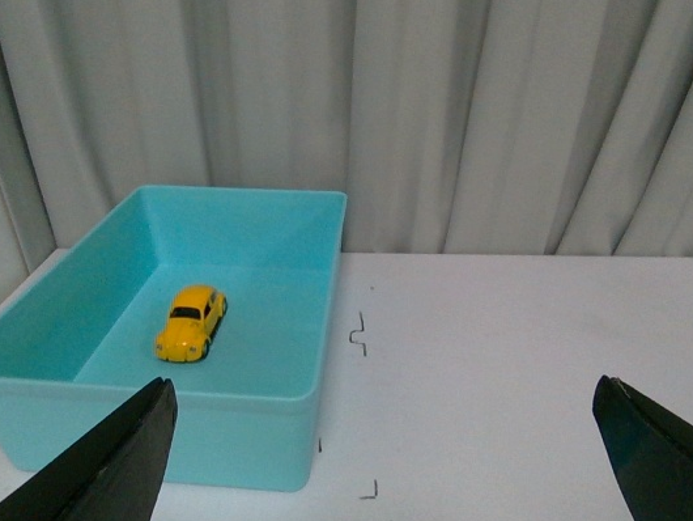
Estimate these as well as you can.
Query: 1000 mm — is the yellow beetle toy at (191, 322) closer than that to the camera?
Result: Yes
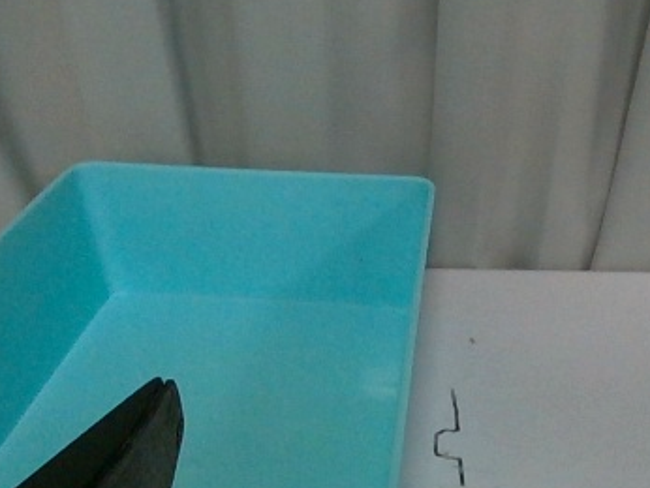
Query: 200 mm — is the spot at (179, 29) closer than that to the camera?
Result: No
